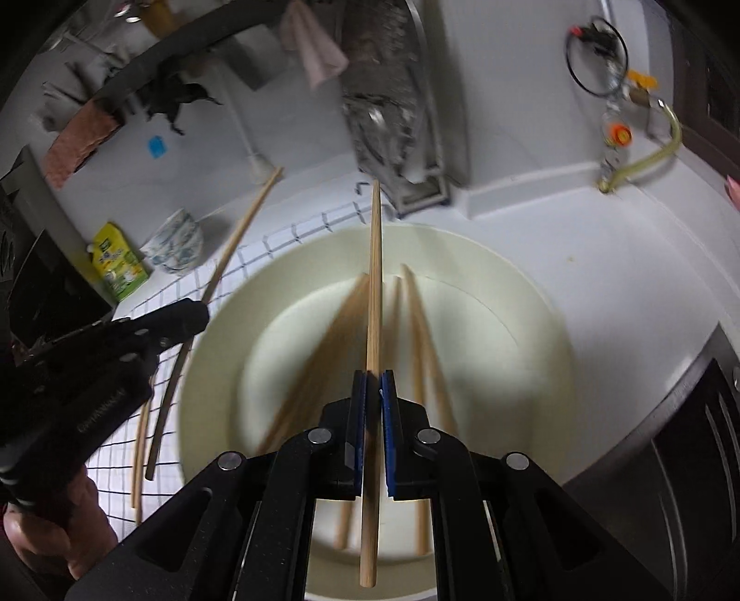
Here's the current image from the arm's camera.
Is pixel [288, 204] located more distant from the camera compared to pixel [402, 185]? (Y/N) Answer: Y.
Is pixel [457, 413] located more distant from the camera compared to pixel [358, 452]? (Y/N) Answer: Y.
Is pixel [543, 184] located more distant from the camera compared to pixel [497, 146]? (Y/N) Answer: Y.
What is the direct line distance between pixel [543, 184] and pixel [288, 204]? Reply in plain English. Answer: Around 17.9 in.
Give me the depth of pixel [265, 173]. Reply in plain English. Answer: Its depth is about 18.6 in.
